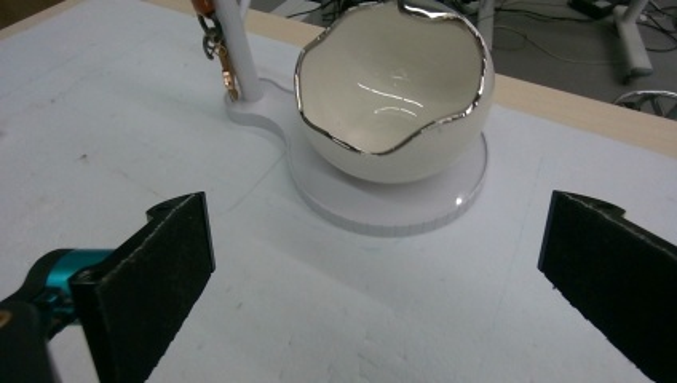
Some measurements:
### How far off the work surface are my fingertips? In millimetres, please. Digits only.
131

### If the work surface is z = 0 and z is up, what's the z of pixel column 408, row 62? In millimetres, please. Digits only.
69

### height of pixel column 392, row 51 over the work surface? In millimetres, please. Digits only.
75

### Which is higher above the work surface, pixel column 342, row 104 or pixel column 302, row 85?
pixel column 302, row 85

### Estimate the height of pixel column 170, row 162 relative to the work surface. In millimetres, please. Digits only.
0

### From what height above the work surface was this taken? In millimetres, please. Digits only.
225

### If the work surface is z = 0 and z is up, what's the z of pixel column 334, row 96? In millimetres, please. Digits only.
51

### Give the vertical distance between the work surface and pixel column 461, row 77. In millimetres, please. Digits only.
78

